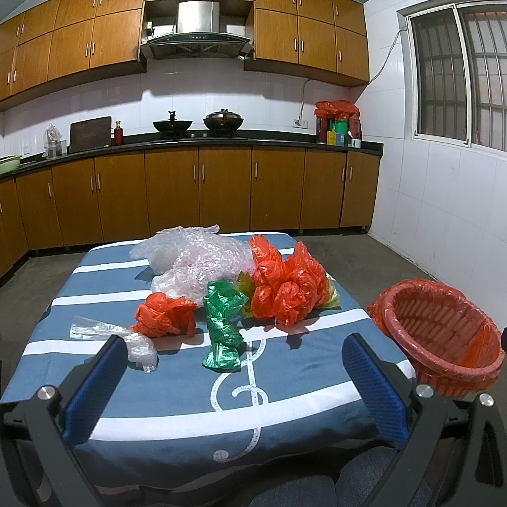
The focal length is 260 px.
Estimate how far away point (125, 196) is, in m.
1.693
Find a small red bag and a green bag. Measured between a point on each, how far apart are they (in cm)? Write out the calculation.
Small red bag: at (164, 315), depth ≈ 33.1 cm
Green bag: at (223, 324), depth ≈ 33.2 cm
Offset in the image plane ≈ 7.9 cm
Depth offset = 33.2 − 33.1 = 0.1 cm
Straight-line distance = √(offset in the image plane² + depth offset²) = √(7.9² + 0.1²) = 7.9 cm
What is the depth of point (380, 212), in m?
2.019
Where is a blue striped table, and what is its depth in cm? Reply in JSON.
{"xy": [171, 396], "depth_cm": 25.9}
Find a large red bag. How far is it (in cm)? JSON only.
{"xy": [287, 286], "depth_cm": 37.7}
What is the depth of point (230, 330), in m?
0.329
